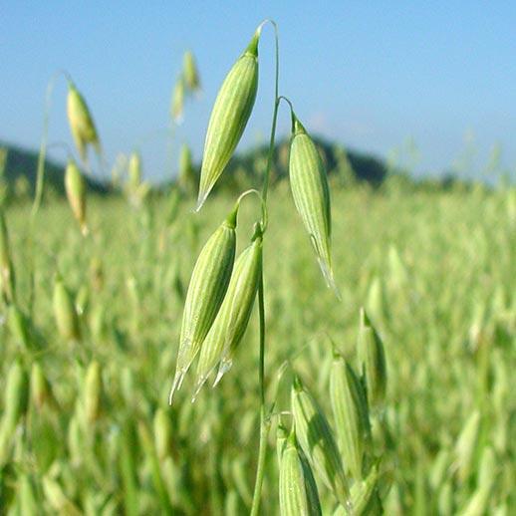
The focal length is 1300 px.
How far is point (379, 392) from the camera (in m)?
0.19
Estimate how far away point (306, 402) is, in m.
0.17
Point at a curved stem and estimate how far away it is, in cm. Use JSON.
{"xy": [263, 206], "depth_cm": 15.7}
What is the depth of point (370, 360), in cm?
19.1
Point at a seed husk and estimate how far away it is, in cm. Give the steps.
Pixel: (205, 294)
Edges: (169, 401), (235, 208)
Size in pixels = sqrt((235 - 169)^2 + (401 - 208)^2) = 204 px
Real size ≈ 2.5 cm
Distance from the camera = focal length * real size / size in pixels = 1300 * 2.5 / 204 = 15.9 cm
